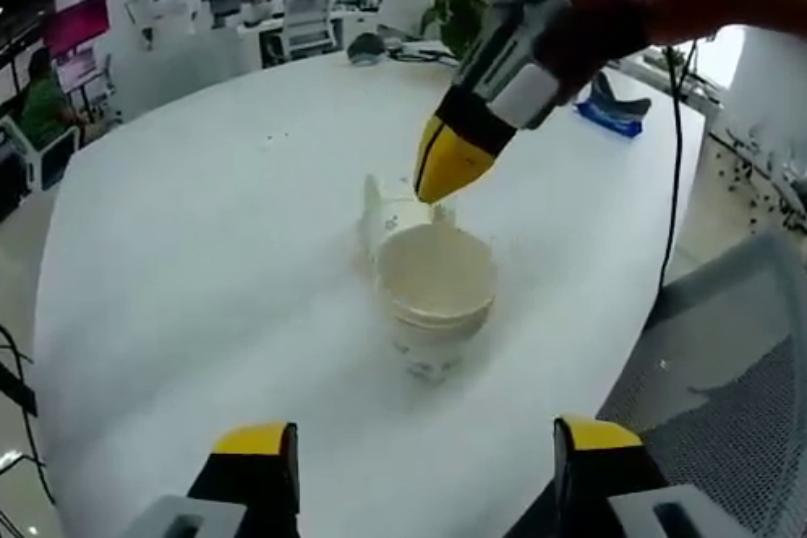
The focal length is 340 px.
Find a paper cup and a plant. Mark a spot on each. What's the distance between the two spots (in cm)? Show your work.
Paper cup: at (435, 269), depth ≈ 19.9 cm
Plant: at (456, 10), depth ≈ 65.4 cm
Offset in the image plane ≈ 61.7 cm
Depth offset = 65.4 - 19.9 = 45.5 cm
Distance = sqrt(offset in the image plane^2 + depth offset^2) = sqrt(61.7^2 + 45.5^2) = 76.7 cm
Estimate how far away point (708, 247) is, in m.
1.568
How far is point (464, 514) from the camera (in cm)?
18.7
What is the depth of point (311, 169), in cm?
45.9
